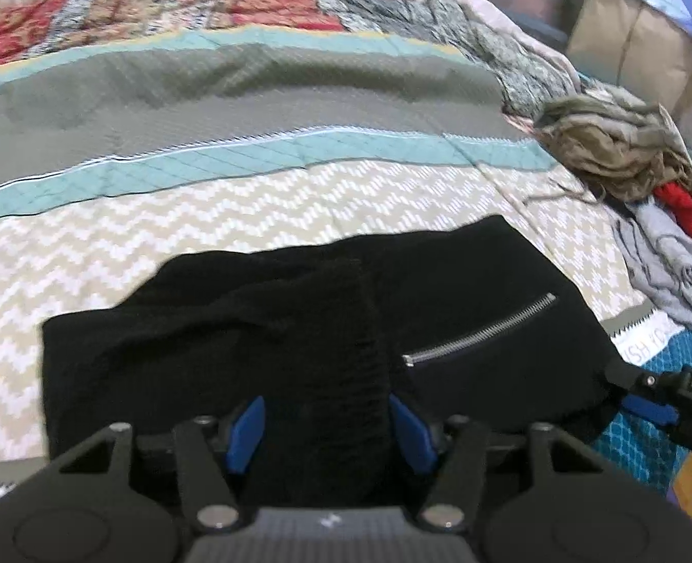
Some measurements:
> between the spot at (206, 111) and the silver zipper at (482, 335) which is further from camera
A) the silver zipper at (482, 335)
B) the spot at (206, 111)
B
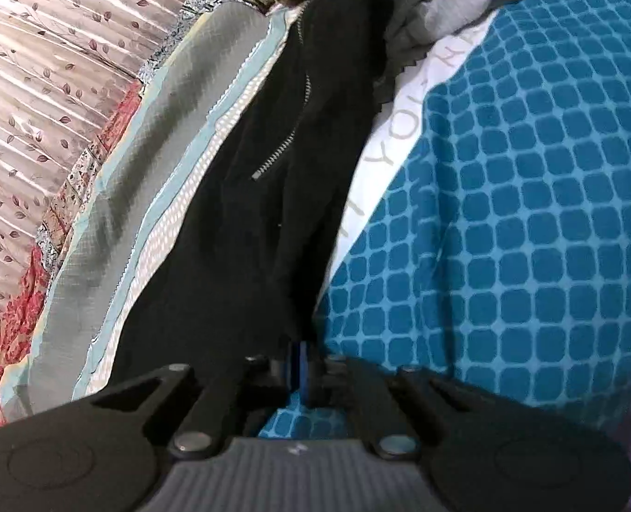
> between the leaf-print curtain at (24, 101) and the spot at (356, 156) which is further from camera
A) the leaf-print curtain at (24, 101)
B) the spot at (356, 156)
A
